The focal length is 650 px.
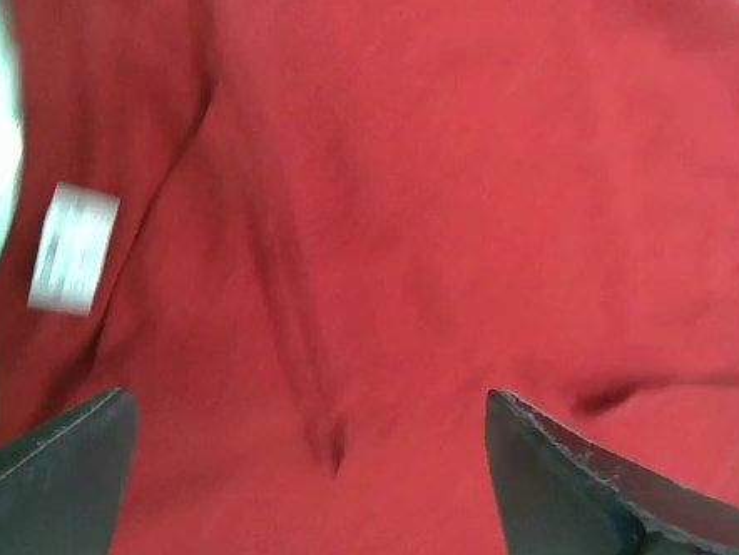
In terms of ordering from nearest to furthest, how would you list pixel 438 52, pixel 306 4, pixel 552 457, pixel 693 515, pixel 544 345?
pixel 693 515
pixel 552 457
pixel 306 4
pixel 438 52
pixel 544 345

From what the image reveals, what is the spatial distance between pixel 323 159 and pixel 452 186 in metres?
0.07

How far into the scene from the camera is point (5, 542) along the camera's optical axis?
3.42 inches

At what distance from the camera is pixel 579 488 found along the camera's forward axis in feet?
0.30

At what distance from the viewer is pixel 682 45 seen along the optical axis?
36.3 cm

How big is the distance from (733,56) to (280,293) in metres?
0.32

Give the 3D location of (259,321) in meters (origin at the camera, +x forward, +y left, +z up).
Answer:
(0.234, 0.040, -0.016)

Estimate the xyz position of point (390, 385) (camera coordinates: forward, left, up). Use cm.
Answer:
(27.6, -0.9, -4.6)

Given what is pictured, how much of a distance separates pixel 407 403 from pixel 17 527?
0.21 m

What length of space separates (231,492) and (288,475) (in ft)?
0.08

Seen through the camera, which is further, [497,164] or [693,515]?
[497,164]

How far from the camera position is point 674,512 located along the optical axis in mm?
80

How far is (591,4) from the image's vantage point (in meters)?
0.31

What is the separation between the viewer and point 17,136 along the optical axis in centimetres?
18.4

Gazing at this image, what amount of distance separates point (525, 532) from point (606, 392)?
27.0cm

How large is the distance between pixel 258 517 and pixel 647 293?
25.2 centimetres

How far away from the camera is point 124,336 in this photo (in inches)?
8.13

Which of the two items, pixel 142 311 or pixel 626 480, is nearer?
pixel 626 480

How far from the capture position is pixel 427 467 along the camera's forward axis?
0.30m

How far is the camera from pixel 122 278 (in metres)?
0.20

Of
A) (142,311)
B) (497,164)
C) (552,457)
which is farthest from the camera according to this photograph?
(497,164)

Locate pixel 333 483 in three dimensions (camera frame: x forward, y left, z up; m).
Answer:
(0.268, 0.015, -0.086)
